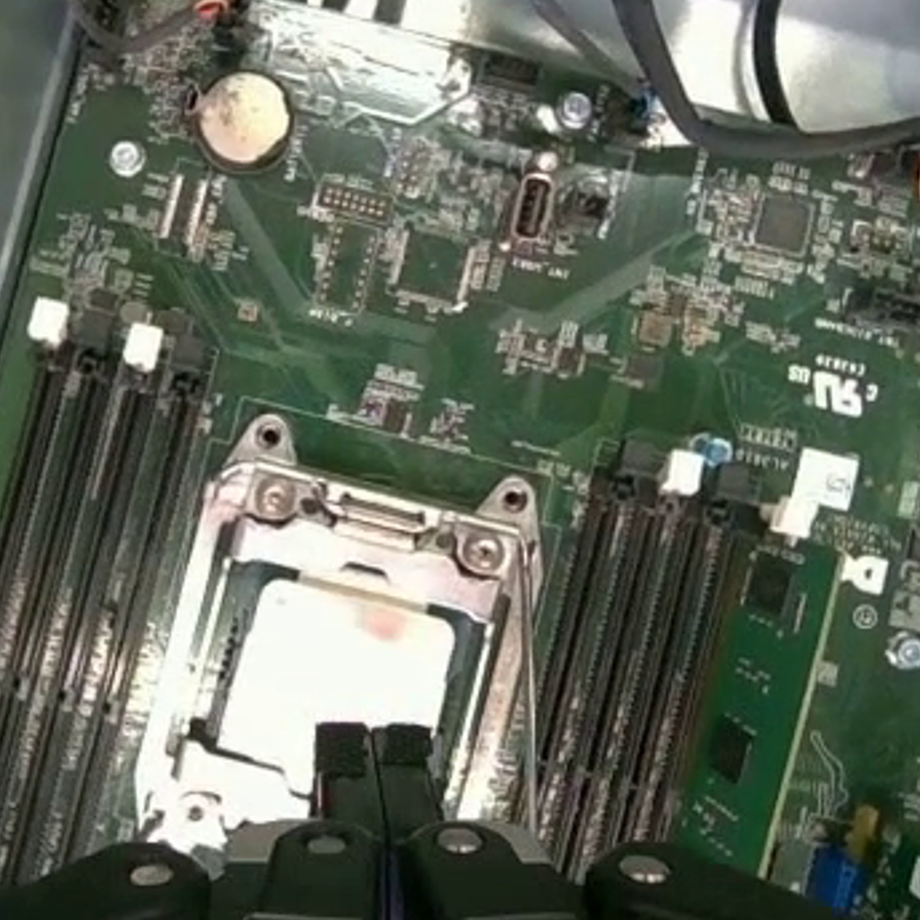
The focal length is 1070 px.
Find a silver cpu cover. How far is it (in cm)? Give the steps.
Pixel: (338, 603)
Edges: (175, 619), (513, 701)
Apparent size = √((513 − 175)² + (701 − 619)²) = 348 px
Real size ≈ 7.5 cm
Depth = focal length × real size / apparent size = 1070 × 7.5 / 348 = 23.1 cm
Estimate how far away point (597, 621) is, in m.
0.231
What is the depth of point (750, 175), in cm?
23.7
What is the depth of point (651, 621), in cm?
23.0
